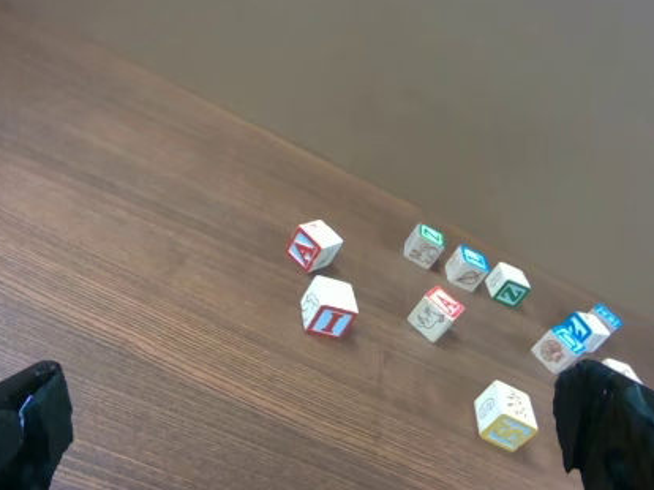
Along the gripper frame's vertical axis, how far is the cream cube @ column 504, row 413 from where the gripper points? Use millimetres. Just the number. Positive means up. -204
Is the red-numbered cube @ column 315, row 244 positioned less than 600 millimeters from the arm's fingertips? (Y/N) Y
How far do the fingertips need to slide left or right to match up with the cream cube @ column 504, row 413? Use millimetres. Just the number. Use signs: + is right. 123
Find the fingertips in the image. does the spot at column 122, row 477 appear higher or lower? lower
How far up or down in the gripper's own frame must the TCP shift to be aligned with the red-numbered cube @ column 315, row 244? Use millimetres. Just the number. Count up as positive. -136
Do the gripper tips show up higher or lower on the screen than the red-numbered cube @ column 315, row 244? lower
